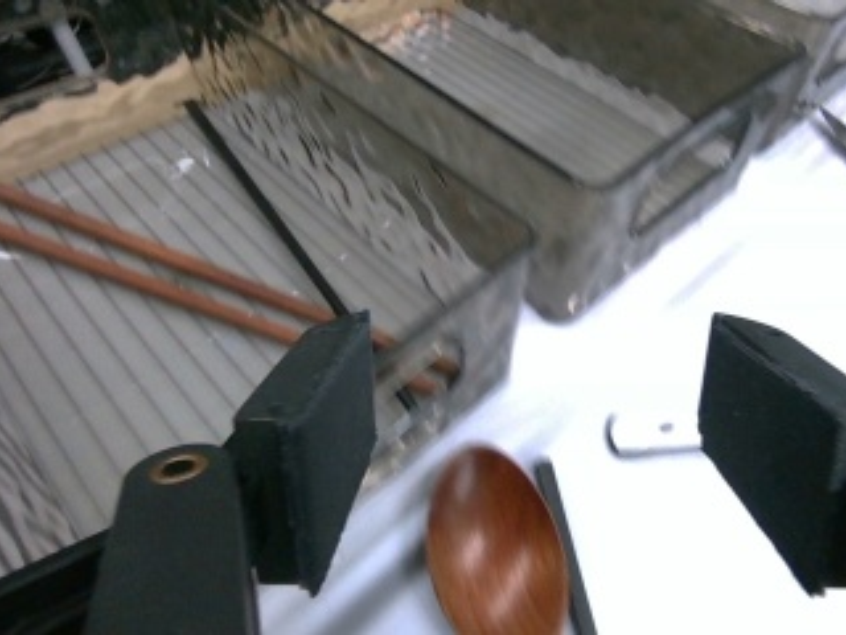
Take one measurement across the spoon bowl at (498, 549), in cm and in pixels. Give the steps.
Actual span ≈ 4.2 cm
Edge pixels: (426, 539), (559, 539)
Span in the image = 559 - 426 = 133 px
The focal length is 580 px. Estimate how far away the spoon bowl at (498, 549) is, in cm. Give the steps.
Depth = focal length · actual span / span in the image = 580 · 4.2 / 133 = 18.3 cm
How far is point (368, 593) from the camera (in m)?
0.182
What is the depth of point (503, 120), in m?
0.334
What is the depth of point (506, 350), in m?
0.211
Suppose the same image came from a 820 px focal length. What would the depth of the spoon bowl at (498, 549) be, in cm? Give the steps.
Depth = focal length · actual span / span in the image = 820 · 4.2 / 133 = 25.9 cm
